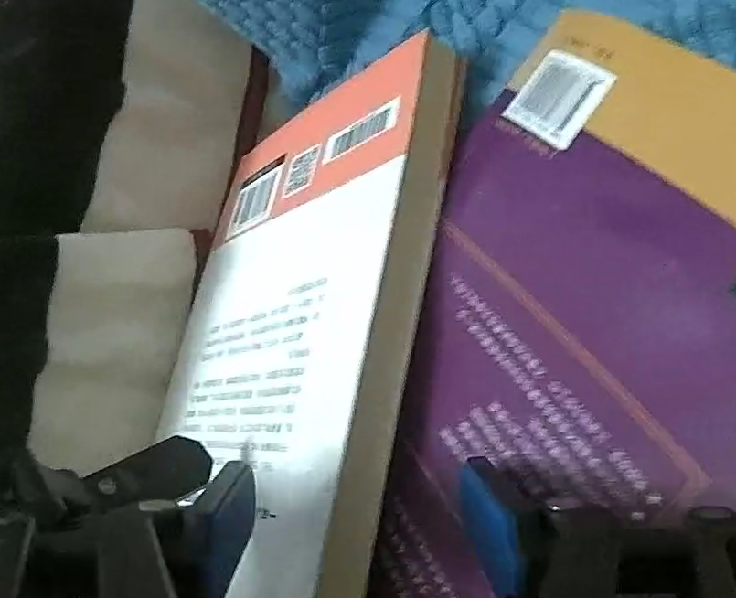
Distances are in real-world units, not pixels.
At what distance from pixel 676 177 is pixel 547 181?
0.125 feet

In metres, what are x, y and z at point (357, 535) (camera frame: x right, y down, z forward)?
(-0.002, 0.059, 0.163)

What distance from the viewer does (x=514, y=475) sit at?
0.15 m

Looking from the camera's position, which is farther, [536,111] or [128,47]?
[128,47]

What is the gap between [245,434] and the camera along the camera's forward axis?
206mm

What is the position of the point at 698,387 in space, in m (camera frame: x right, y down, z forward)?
(0.068, 0.018, 0.128)

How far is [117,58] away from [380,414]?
8.43 inches

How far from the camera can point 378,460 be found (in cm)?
17.2

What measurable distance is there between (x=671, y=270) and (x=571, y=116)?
0.192 ft

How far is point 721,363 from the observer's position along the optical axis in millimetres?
126

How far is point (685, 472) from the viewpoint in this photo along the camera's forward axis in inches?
4.86

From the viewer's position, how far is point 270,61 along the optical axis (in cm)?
32.5

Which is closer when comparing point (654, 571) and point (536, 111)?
point (654, 571)

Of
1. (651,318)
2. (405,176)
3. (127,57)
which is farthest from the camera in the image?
(127,57)

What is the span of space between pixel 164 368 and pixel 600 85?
7.81 inches

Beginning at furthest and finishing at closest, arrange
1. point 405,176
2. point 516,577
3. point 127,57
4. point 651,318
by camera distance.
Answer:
1. point 127,57
2. point 405,176
3. point 651,318
4. point 516,577

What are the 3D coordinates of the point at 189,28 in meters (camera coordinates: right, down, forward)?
(-0.086, -0.131, 0.303)

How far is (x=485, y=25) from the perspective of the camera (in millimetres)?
227

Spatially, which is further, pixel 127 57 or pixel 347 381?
pixel 127 57

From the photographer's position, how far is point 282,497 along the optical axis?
17.8 centimetres

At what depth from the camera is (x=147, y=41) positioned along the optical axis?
0.960 ft

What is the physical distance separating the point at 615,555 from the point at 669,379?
2.58 inches

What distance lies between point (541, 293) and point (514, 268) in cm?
1.2
